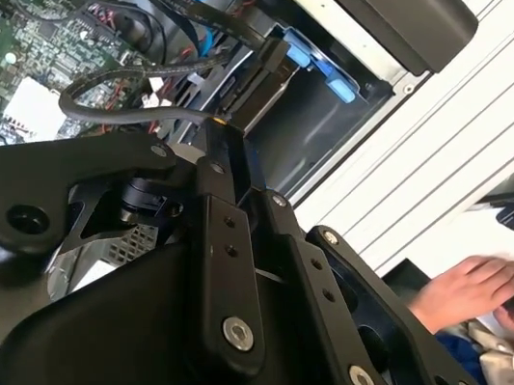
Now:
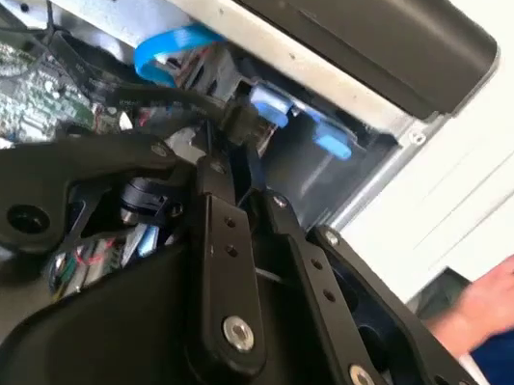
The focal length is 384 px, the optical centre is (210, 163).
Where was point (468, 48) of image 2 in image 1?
[454, 19]
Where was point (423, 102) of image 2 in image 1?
[417, 59]
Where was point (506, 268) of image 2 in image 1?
[462, 269]
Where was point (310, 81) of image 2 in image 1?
[333, 28]
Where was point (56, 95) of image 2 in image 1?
[90, 42]
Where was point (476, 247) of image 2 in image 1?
[439, 246]
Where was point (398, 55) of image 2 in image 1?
[402, 16]
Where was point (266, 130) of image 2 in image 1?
[288, 72]
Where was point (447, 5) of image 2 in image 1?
out of view
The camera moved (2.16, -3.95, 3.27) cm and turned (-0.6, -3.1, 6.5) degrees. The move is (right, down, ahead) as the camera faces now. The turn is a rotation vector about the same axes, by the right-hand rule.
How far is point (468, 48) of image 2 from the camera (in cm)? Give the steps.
In image 1: (454, 19)
Lens distortion: small
Corrected for the turn = (454, 19) rotated by (0.6, 3.1, -6.5) degrees = (466, -20)
Disparity in y = -20 − 48 = -68 px
Pixels from centre = -20 − 163 = -183 px
Depth = (focal length × move down − pixels from centre × move ahead) / disparity = (384 × (-3.95) − (-183) × 3.27) / (-68) = (-1516.8 − (-598.41)) / (-68) = -918.39 / (-68) = 13.5 cm
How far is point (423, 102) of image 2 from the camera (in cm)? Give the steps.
In image 1: (417, 59)
Lens distortion: small
Corrected for the turn = (417, 59) rotated by (0.6, 3.1, -6.5) degrees = (431, 27)
Disparity in y = 27 − 102 = -75 px
Pixels from centre = 27 − 163 = -136 px
Depth = (focal length × move down − pixels from centre × move ahead) / disparity = (384 × (-3.95) − (-136) × 3.27) / (-75) = (-1516.8 − (-444.72)) / (-75) = -1072.08 / (-75) = 14.3 cm
